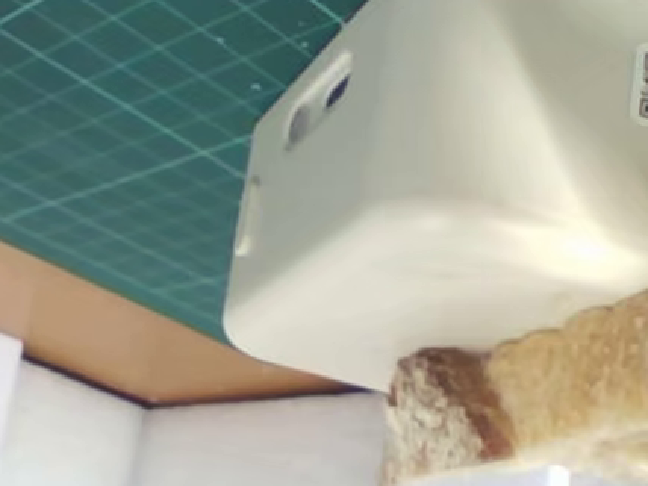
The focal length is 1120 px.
In three-dimensional space, how far apart are the cream block at pixel 479,173 and the surface at 333,400?
0.340 metres
I'd like to know the distance between the surface at 358,439 and the surface at 71,347.
0.150 metres
Could you check which is nearer to the camera, the cream block at pixel 479,173 or the surface at 106,353?
the cream block at pixel 479,173
Give the depth of the surface at 71,347 relative to the camera.
0.552 metres
I'm wondering how far the surface at 330,109 is from the surface at 106,353.
0.324 metres
Figure out whether the surface at 333,400 or the surface at 330,109 is nearer the camera.
the surface at 330,109
which of the surface at 358,439 and the surface at 8,82 does the camera see from farther away
the surface at 358,439
depth of the surface at 264,429
0.570 metres
